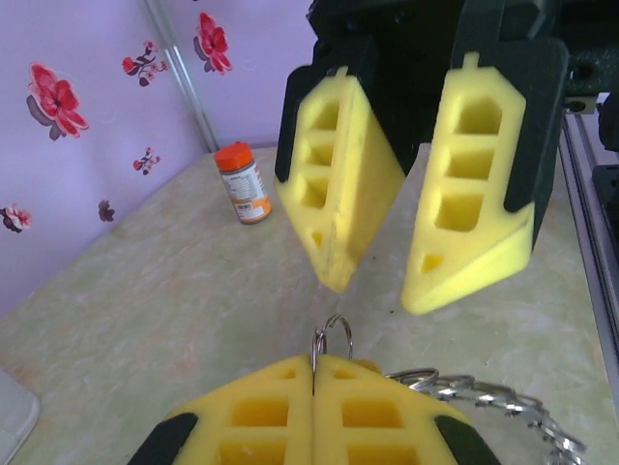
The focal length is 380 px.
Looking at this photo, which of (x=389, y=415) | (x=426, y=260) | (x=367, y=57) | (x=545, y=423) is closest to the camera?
(x=389, y=415)

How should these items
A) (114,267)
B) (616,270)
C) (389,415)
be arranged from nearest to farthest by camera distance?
(389,415)
(616,270)
(114,267)

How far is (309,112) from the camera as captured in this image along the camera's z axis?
12.1 centimetres

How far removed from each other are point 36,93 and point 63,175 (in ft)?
0.434

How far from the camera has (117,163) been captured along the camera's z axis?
72.5cm

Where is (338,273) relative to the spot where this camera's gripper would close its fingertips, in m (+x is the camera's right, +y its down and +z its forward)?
(0.008, -0.017, 0.024)

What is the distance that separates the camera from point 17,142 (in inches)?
22.71

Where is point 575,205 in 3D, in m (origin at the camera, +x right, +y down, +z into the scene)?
(0.294, -0.029, 0.415)

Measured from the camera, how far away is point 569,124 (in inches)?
21.91

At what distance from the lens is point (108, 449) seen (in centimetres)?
31.7

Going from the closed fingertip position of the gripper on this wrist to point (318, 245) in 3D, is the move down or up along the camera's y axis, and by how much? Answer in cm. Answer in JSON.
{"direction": "up", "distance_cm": 2.6}

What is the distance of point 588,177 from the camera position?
0.446 m

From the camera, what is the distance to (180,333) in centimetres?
41.1

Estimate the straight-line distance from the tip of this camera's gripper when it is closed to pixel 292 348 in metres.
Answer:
0.273

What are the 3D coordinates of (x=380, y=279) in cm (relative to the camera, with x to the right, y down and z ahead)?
(7.5, 5.0, 39.9)

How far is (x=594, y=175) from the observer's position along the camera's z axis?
44.0 centimetres

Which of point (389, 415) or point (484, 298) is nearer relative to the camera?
point (389, 415)

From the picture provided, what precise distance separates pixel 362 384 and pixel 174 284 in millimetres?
458

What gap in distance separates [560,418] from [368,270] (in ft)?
0.694

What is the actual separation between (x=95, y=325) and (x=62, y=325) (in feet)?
0.184

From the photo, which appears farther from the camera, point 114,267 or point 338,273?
point 114,267

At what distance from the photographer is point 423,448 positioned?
0.057 metres

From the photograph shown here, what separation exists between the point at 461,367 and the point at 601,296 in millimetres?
141

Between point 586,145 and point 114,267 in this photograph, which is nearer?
point 586,145

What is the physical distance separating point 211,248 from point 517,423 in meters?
0.417

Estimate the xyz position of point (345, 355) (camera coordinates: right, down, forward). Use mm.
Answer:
(32, 108, 333)

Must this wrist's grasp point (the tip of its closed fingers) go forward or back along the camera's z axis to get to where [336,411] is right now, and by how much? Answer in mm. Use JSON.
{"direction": "back", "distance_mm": 29}
